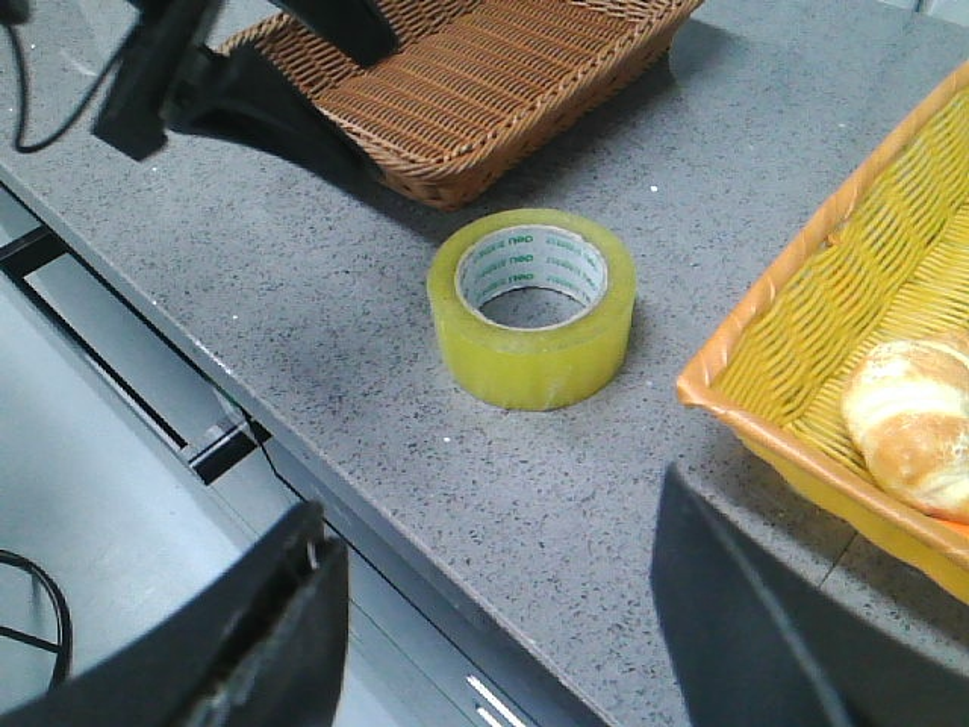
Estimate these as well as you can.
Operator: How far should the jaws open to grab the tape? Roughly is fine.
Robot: Best guess: 4 inches.
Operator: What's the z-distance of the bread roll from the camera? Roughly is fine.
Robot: Depth: 12 inches.
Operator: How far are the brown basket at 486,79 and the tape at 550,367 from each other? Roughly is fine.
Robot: About 12 inches, straight-line.
